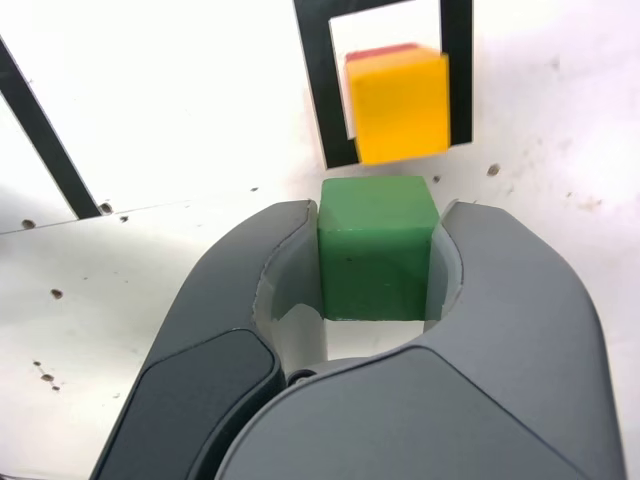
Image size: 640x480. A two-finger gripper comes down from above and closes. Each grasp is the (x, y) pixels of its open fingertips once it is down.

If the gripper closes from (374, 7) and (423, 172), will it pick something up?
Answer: Yes

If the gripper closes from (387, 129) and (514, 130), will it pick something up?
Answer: No

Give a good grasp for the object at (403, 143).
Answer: [[327, 112], [455, 88]]

